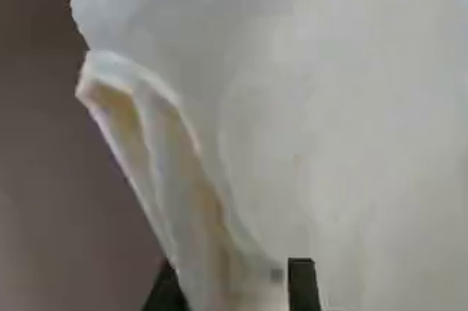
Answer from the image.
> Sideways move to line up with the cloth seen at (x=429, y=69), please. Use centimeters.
right 7.5 cm
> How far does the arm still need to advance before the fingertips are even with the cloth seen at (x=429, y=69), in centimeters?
8.7 cm
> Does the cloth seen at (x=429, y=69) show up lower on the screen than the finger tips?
no
